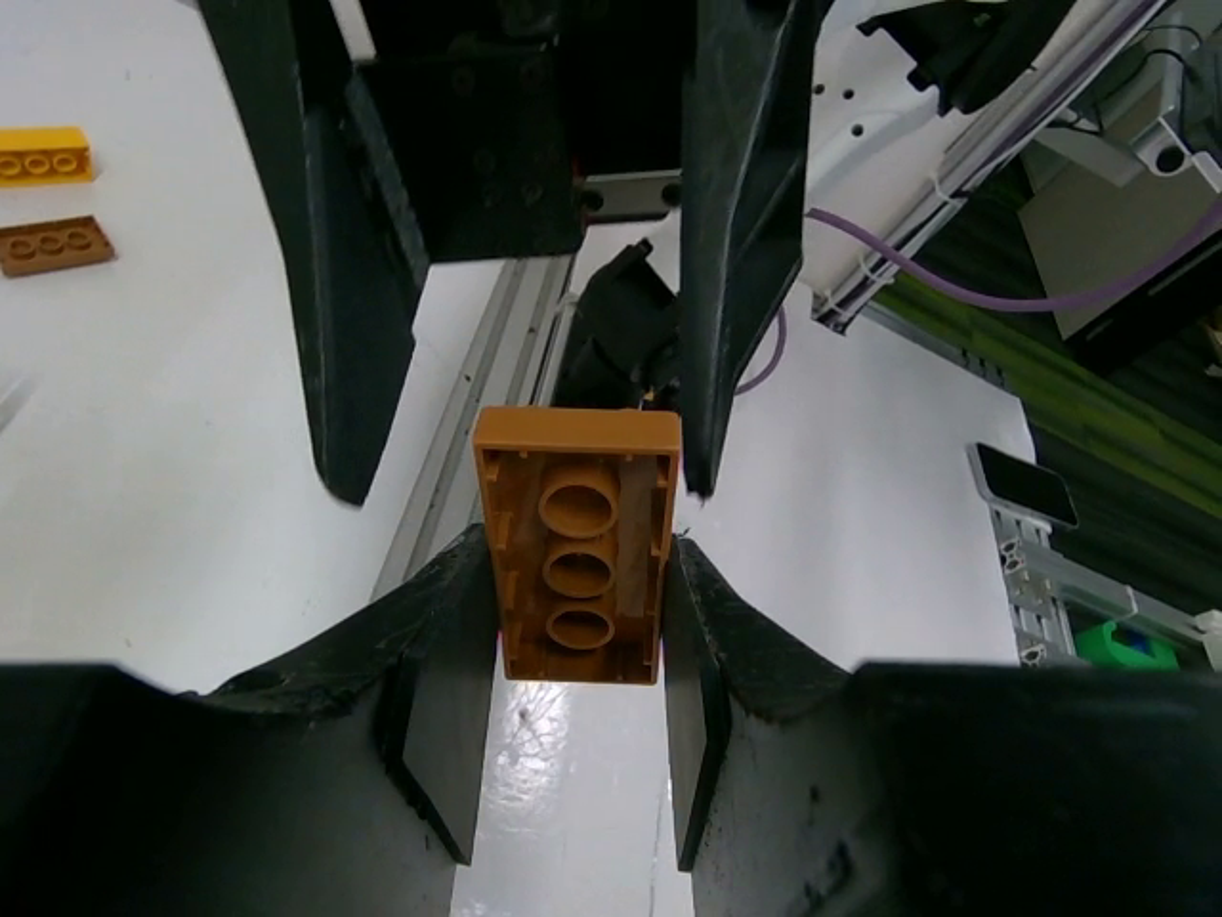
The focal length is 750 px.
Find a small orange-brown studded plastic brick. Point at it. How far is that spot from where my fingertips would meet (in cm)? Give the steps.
Where the fingertips would meet: at (580, 549), depth ≈ 14.9 cm
Small orange-brown studded plastic brick: at (575, 482), depth ≈ 12.0 cm
Forward = object depth - fingertip depth = 12.0 - 14.9 = -2.9 cm
Right of the fingertips ≈ 0.0 cm
Down from the fingertips ≈ -1.4 cm
Straight-line distance = sqrt(forward^2 + right^2 + down^2) = sqrt((-2.9)^2 + 0.0^2 + (-1.4)^2) = 3.2 cm
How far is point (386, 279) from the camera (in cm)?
15.5
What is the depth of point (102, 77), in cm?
58.7
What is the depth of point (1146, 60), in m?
0.710
